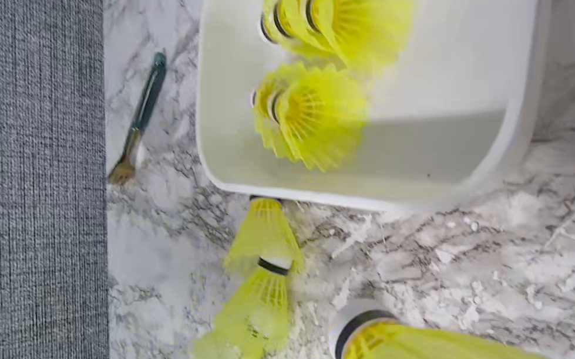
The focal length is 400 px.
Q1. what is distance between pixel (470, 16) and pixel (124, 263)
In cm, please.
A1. 54.6

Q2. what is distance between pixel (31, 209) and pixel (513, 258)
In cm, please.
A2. 69.0

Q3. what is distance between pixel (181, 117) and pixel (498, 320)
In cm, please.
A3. 39.7

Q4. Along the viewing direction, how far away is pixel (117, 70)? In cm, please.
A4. 63.8

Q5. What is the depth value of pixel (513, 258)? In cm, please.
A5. 19.8

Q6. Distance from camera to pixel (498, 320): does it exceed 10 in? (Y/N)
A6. N

